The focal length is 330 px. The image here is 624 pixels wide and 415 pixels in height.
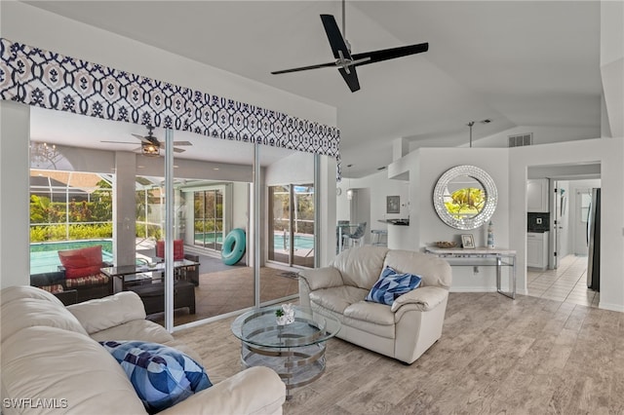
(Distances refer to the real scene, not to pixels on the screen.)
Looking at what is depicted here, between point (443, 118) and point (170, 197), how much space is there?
5.14 meters

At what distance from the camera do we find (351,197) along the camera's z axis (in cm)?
1165

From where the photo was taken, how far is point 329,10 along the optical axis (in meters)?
2.98

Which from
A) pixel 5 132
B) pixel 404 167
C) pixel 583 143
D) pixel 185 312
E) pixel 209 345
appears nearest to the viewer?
pixel 5 132

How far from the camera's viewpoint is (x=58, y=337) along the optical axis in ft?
3.93

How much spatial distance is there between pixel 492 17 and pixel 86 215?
4093 mm

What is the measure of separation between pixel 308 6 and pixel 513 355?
3.61 metres

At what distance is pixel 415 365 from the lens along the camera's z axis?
2766 mm

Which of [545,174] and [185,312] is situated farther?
[545,174]

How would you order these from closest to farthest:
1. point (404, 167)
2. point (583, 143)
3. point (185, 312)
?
point (185, 312) < point (583, 143) < point (404, 167)

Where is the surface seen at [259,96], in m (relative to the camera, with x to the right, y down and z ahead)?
(-0.66, -1.39, 4.14)

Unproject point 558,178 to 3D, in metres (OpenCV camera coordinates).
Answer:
(5.05, -0.59, 6.75)

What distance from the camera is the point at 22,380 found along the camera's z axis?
3.18 feet

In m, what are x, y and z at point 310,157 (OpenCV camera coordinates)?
(-0.02, -0.78, 5.12)

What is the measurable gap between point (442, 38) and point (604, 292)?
401cm

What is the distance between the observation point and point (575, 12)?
8.50ft

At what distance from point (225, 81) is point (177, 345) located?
2.90m

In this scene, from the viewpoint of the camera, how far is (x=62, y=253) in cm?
301

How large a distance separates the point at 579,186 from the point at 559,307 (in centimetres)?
585

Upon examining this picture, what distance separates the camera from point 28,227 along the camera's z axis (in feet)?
8.73

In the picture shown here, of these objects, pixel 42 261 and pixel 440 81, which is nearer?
pixel 42 261

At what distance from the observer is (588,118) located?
5.97m

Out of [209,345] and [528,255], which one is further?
[528,255]
